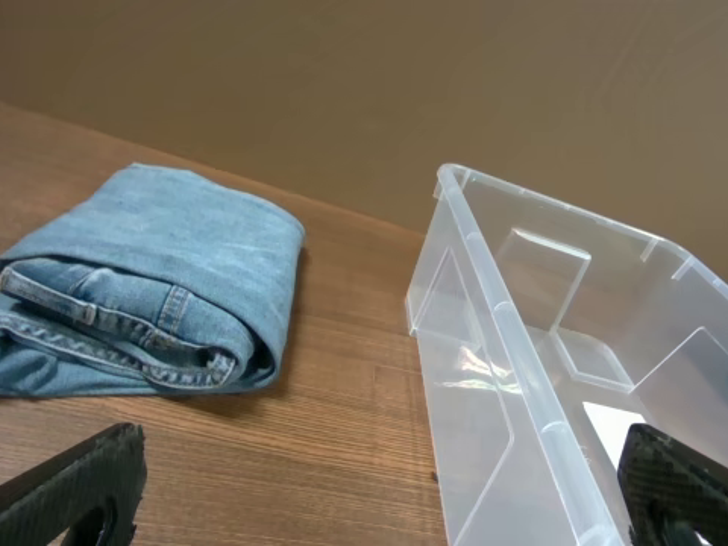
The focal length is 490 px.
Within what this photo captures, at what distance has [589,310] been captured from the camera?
1.712 ft

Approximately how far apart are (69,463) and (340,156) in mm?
531

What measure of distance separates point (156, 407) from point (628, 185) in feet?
1.885

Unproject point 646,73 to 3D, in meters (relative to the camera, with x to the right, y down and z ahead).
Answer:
(0.312, -0.220, 0.524)

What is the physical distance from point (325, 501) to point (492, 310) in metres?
0.141

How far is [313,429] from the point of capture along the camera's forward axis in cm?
31.5

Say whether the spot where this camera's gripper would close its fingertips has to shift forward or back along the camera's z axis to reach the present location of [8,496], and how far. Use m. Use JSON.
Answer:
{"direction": "back", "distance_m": 0.028}

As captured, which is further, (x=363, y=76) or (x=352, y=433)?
(x=363, y=76)

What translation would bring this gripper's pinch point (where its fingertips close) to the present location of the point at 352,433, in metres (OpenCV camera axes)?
(-0.011, 0.071, 0.227)

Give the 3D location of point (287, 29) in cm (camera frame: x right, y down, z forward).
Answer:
(-7.8, -25.1, 51.0)

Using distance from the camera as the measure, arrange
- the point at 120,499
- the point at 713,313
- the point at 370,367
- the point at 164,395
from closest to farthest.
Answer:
the point at 120,499, the point at 164,395, the point at 370,367, the point at 713,313

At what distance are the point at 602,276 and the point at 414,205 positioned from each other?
234 mm

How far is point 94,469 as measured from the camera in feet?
0.267

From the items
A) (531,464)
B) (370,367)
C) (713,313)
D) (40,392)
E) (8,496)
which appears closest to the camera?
(8,496)

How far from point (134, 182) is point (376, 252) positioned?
24.6cm

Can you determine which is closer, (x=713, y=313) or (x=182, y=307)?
(x=182, y=307)

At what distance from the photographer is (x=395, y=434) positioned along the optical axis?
0.332m

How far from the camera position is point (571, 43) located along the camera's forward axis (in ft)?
1.673

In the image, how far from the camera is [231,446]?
28.6 centimetres

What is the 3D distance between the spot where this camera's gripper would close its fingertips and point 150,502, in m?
0.201

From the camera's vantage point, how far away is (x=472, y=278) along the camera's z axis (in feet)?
0.963

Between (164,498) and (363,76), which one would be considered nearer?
(164,498)

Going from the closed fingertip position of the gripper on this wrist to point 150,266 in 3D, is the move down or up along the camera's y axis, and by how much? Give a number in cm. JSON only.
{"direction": "up", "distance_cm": 3.8}

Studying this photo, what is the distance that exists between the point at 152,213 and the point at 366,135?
10.56 inches

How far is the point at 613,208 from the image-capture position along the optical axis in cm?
61.2

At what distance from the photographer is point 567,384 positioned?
1.474 ft

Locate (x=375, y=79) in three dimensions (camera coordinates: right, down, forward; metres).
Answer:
(0.013, -0.210, 0.535)
